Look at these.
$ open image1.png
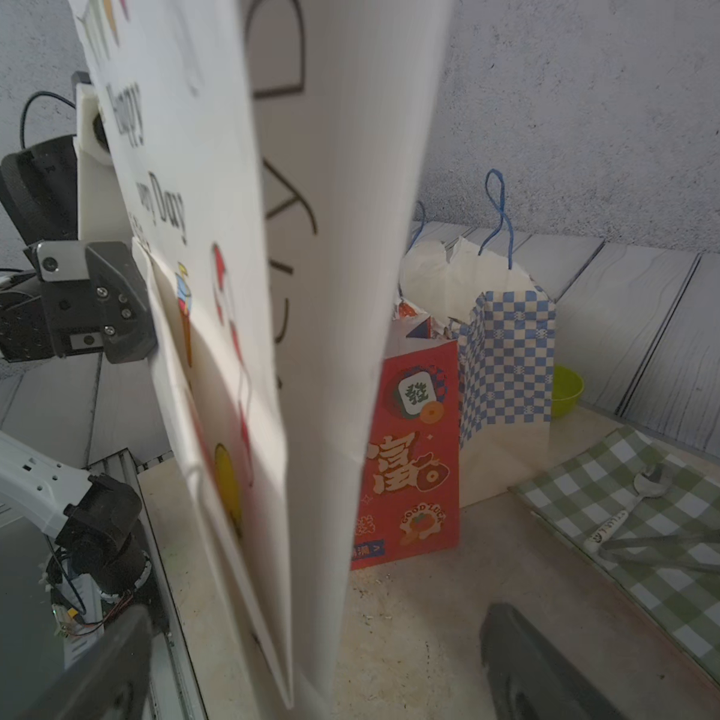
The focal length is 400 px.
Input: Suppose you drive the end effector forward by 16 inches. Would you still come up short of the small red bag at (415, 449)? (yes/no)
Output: no
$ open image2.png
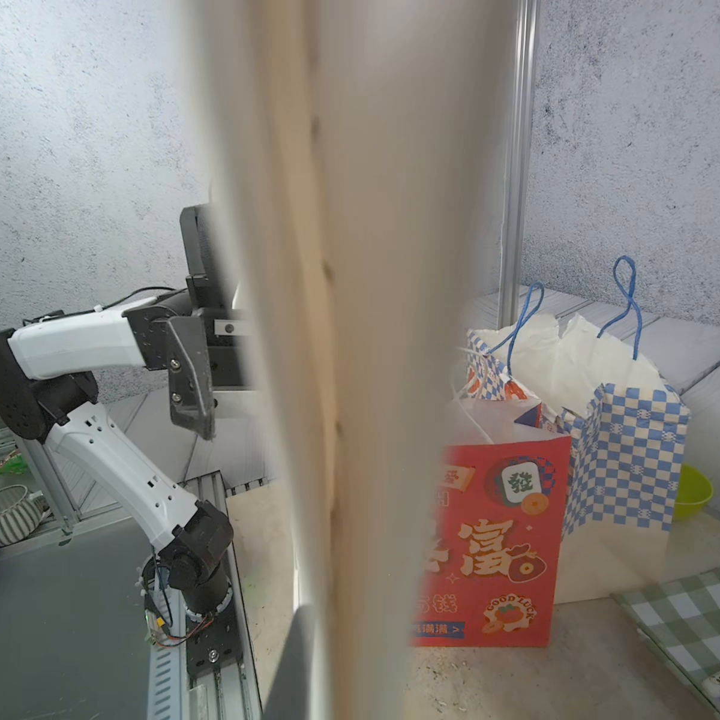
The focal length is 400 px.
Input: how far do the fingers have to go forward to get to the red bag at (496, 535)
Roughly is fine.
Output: 10 inches
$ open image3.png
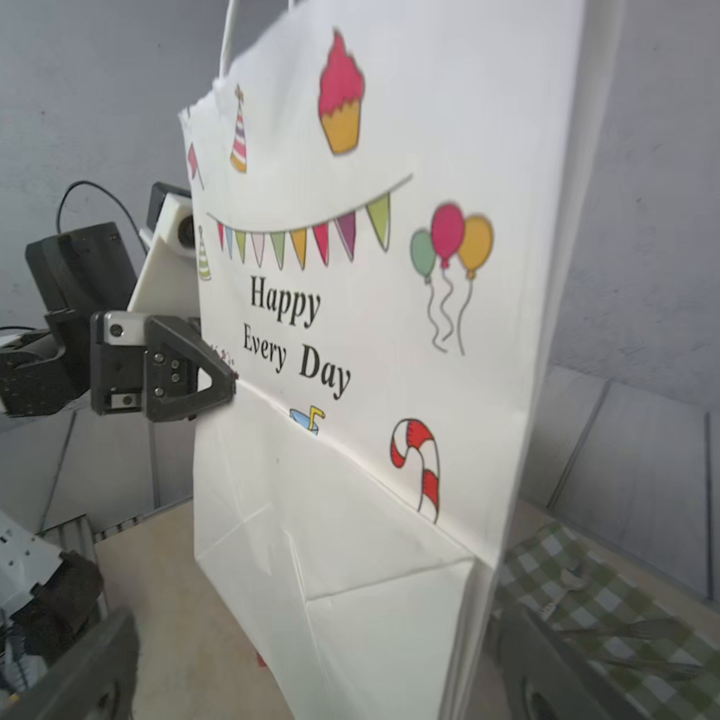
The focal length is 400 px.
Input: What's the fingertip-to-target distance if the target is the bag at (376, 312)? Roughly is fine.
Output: 3 inches
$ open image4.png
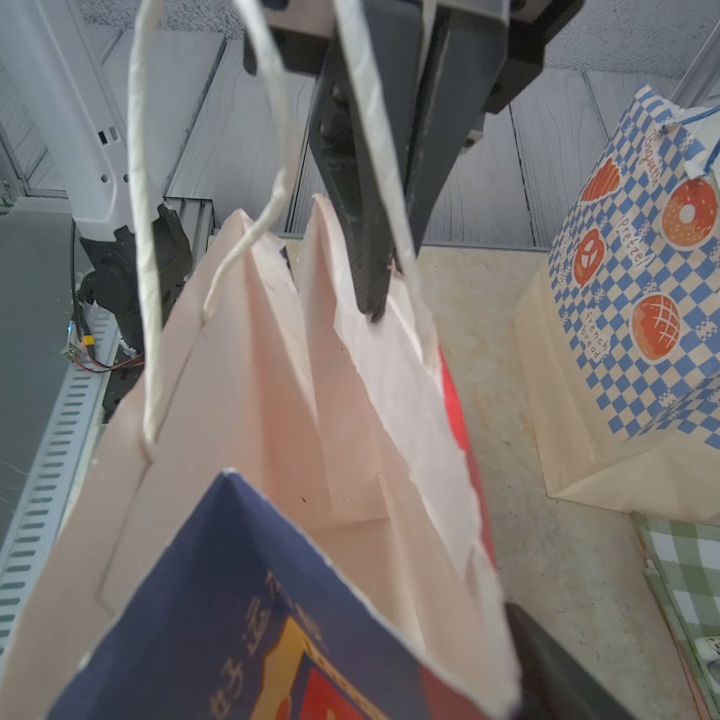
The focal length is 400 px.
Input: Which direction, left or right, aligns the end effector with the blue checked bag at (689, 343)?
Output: right
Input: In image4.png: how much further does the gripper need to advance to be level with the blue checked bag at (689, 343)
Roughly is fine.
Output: 8 inches
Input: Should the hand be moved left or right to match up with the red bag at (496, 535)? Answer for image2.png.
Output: right
